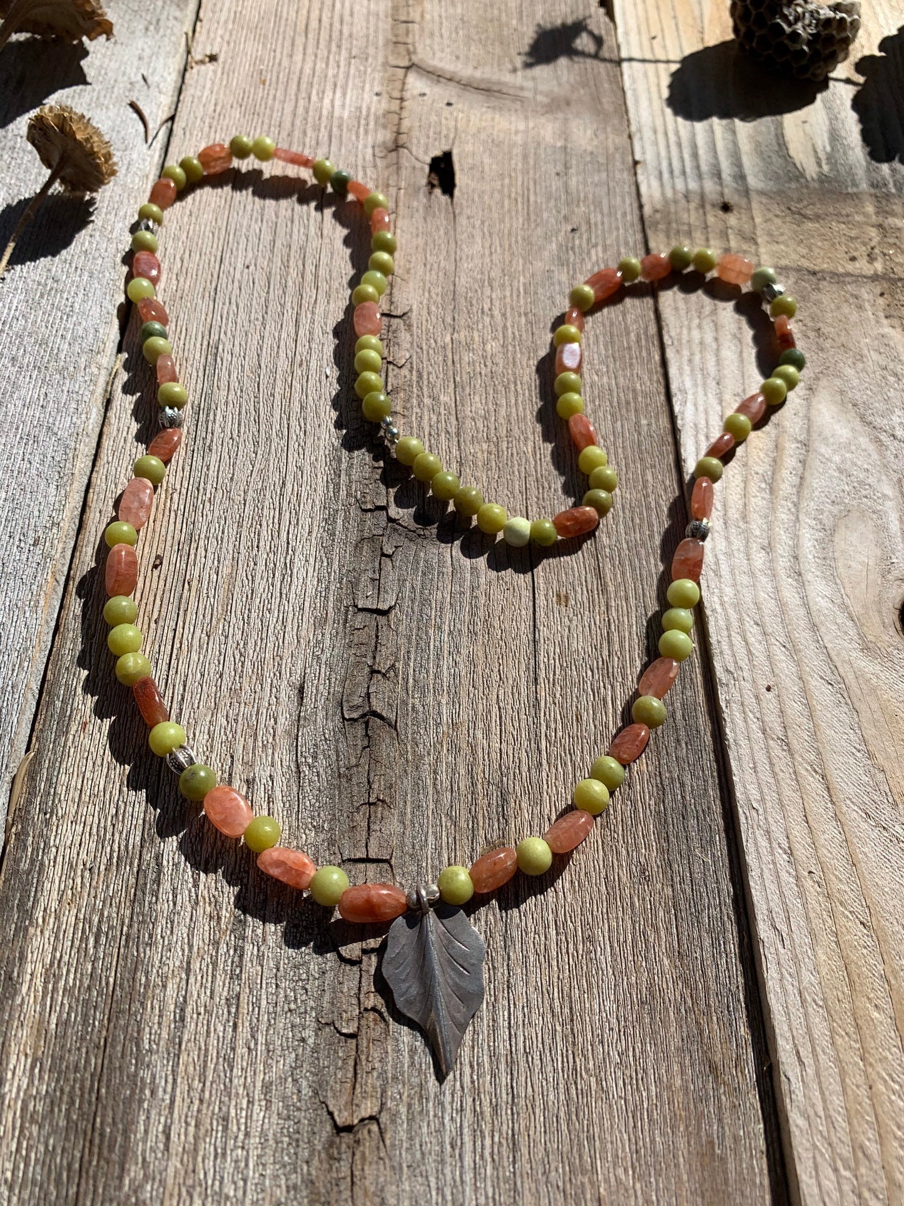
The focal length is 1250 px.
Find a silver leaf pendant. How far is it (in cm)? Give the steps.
Location: (436, 974)
Edge pixels: (427, 908), (447, 1074)
Span in pixels = sqrt((447 - 427)**2 + (1074 - 908)**2) = 167 px
Physical span ~ 3.4 cm
Distance from the camera = focal length * physical span / span in pixels = 1250 * 3.4 / 167 = 25.4 cm
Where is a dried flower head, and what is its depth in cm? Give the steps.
Location: (71, 148)
Edge pixels: (37, 110), (102, 186)
Span in pixels = sqrt((102 - 37)**2 + (186 - 110)**2) = 100 px
Physical span ~ 2.6 cm
Distance from the camera = focal length * physical span / span in pixels = 1250 * 2.6 / 100 = 32.5 cm
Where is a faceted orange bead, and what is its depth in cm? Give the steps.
Location: (373, 904)
Edge pixels: (339, 905), (406, 901)
Span in pixels = sqrt((406 - 339)**2 + (905 - 901)**2) = 67 px
Physical span ~ 1.4 cm
Distance from the camera = focal length * physical span / span in pixels = 1250 * 1.4 / 67 = 26.1 cm
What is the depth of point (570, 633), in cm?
29.5
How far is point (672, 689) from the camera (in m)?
0.288
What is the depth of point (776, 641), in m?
0.291
